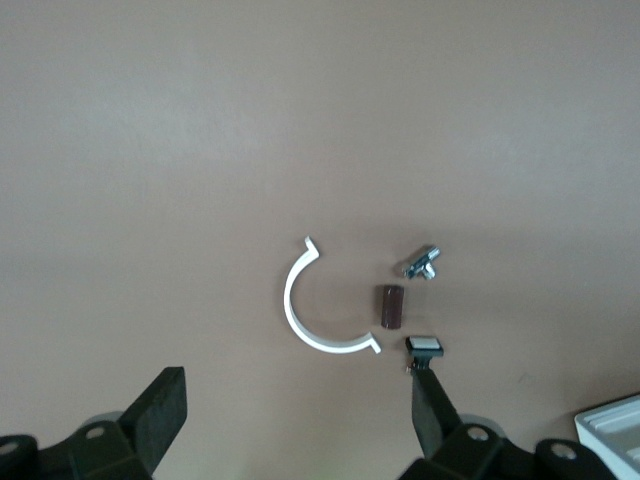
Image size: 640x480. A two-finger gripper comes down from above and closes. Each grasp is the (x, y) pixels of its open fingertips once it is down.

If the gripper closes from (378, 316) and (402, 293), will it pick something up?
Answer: No

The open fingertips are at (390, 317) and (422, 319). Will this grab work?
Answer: No

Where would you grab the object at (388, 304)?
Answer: [[374, 304], [406, 306]]

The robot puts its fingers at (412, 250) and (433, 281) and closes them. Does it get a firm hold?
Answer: Yes

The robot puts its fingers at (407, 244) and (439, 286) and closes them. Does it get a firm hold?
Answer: Yes

